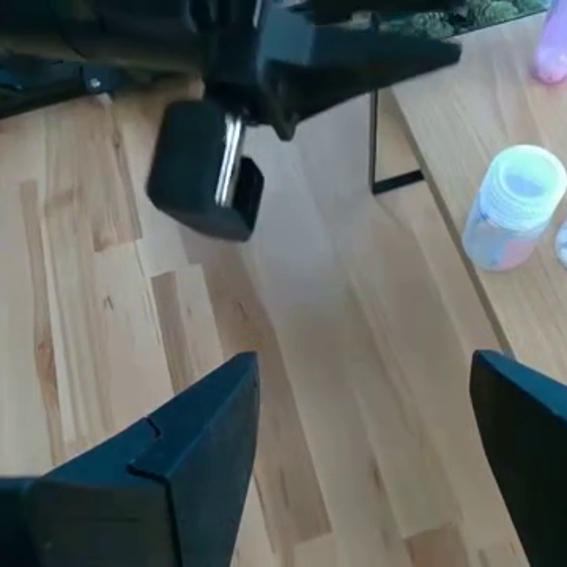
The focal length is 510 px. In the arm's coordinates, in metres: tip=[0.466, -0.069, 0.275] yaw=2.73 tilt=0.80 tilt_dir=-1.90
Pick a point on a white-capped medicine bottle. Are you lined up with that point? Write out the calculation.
White-capped medicine bottle: at (523, 186)
Going straight down, the gripper lands at: (371, 476)
Offset right in the image ≈ 0.069 m
Offset up in the image ≈ 0.103 m
Image right, in the arm's axes = (cos(yaw), sin(yaw)) = (cos(2.73), sin(2.73)) = (-0.916, 0.400)
Image up, in the arm's axes = (-sin(yaw), cos(yaw)) = (-0.400, -0.916)
Move = offset right × image right + offset up × image up = 0.069 × (-0.916, 0.400) + 0.103 × (-0.400, -0.916) = (-0.104, -0.067) m
Goal = tip + move = (0.466, -0.069) + (-0.104, -0.067) = (0.362, -0.136) m
Distance to move = √((-0.104)² + (-0.067)²) = 0.124 m
Lined up (within 0.02 m)? 0.124 ≥ 0.02, so no
